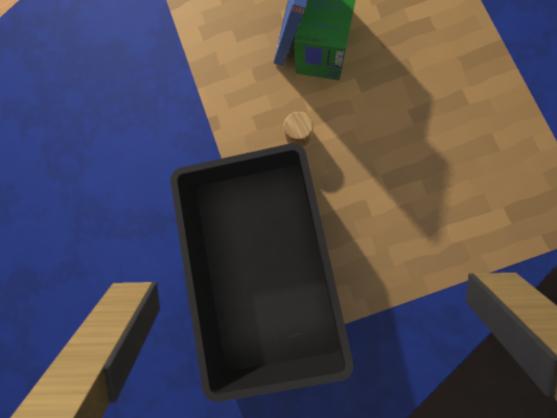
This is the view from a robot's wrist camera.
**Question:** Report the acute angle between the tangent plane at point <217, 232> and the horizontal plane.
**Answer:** About 0°

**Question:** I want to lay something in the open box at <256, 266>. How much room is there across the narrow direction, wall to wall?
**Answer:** About 11.2 cm

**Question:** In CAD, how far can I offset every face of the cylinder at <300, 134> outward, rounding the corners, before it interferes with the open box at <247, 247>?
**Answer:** About 1.5 cm

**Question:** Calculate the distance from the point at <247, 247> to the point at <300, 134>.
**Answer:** About 12.6 cm

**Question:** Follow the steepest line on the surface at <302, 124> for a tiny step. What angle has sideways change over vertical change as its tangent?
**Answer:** About 90°

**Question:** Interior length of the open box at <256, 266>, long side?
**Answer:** About 18.7 cm

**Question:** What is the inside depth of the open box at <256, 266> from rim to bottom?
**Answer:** About 6.5 cm

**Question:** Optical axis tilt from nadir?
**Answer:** About 7°

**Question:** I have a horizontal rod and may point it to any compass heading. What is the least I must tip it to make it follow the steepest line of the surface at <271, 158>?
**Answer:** About 89°

